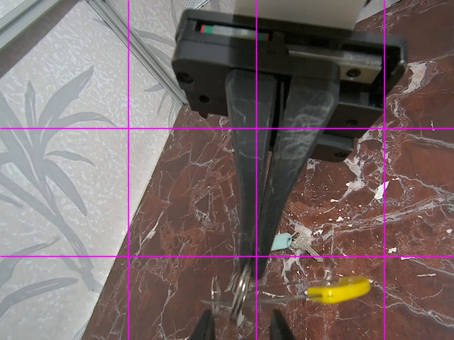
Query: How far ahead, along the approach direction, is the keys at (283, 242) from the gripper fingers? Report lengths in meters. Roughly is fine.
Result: 0.20 meters
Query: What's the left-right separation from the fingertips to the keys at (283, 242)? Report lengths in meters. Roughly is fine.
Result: 0.06 meters to the right
